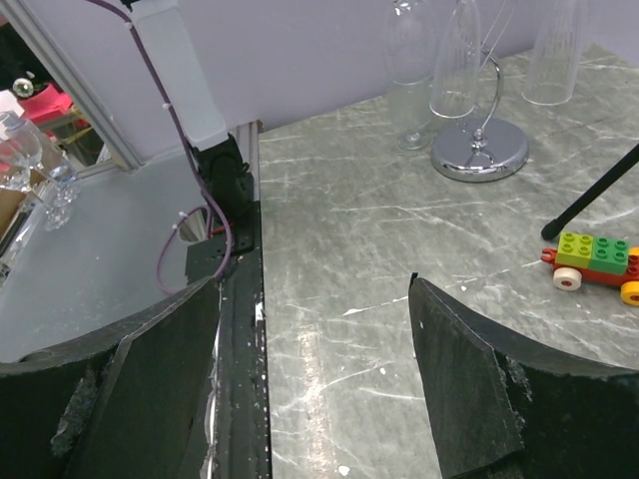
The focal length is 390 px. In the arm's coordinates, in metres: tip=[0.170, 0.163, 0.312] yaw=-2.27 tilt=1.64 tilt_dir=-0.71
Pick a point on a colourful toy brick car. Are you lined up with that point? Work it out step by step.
Colourful toy brick car: at (602, 259)
Going straight down, the gripper lands at: (397, 476)
Error right in the picture ≈ 0.239 m
Error up in the picture ≈ 0.177 m
Picture right, in the arm's axes = (cos(yaw), sin(yaw)) = (cos(-2.27), sin(-2.27)) = (-0.644, -0.765)
Picture up, in the arm's axes = (-sin(yaw), cos(yaw)) = (0.765, -0.644)
Move = error right * picture right + error up * picture up = 0.239 * (-0.644, -0.765) + 0.177 * (0.765, -0.644) = (-0.019, -0.297) m
Goal = tip + move = (0.170, 0.163) + (-0.019, -0.297) = (0.151, -0.134) m
Length of the move = sqrt((-0.019)^2 + (-0.297)^2) = 0.298 m
Lined up (within 0.02 m)? 0.298 >= 0.02, so no
